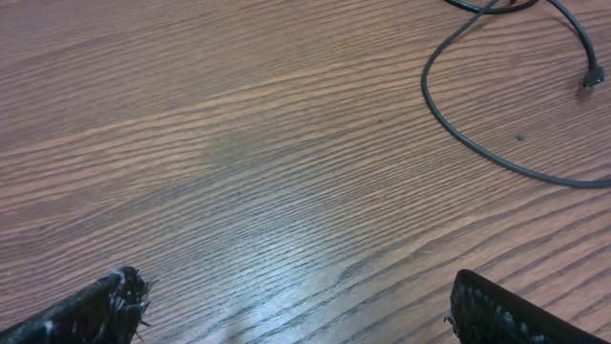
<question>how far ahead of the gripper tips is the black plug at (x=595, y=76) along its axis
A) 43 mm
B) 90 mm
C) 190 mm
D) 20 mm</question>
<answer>C</answer>
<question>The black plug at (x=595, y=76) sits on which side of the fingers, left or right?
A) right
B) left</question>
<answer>A</answer>
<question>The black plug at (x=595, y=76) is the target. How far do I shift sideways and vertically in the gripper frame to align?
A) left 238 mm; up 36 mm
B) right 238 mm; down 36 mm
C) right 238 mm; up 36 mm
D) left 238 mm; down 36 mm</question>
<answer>C</answer>
